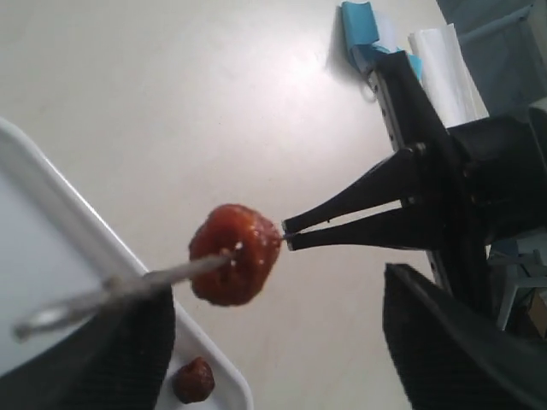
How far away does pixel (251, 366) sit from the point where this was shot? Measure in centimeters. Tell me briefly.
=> Relative to the camera, pixel (251, 366) sits at a depth of 30.5 centimeters.
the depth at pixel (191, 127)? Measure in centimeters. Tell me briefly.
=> The z-distance from the camera to pixel (191, 127) is 31.2 centimeters.
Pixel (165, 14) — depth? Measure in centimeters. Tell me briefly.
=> The range from the camera to pixel (165, 14) is 31.6 centimeters.
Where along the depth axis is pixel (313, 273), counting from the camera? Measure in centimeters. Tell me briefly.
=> Along the camera's viewing axis, pixel (313, 273) is 37.1 centimeters out.
